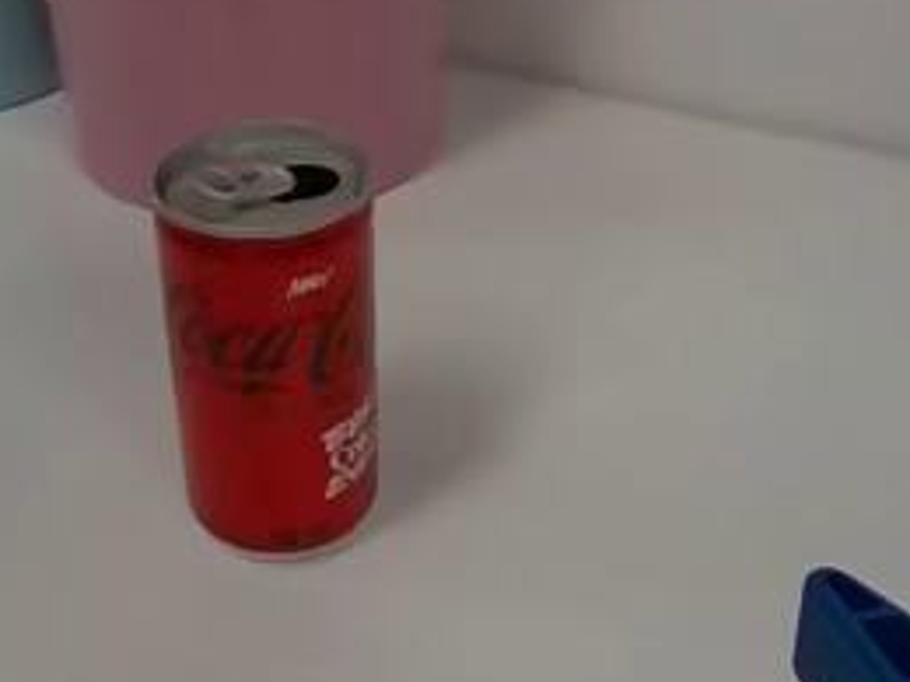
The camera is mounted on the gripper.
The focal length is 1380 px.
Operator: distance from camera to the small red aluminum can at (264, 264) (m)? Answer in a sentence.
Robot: In camera coordinates, the small red aluminum can at (264, 264) has a depth of 0.307 m.
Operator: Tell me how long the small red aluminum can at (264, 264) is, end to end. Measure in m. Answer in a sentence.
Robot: The maximum extent of the small red aluminum can at (264, 264) is roughly 0.110 m.
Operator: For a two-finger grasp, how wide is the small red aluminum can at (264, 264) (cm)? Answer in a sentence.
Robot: A gripper closing on the small red aluminum can at (264, 264) needs an opening of about 4.9 cm.
